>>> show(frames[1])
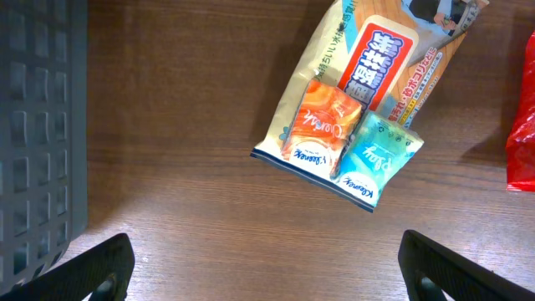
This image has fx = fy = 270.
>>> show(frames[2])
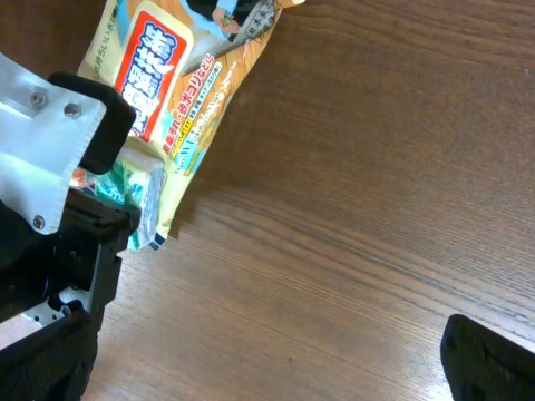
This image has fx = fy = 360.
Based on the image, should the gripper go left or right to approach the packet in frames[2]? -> Left
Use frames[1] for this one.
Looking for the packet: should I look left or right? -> Right
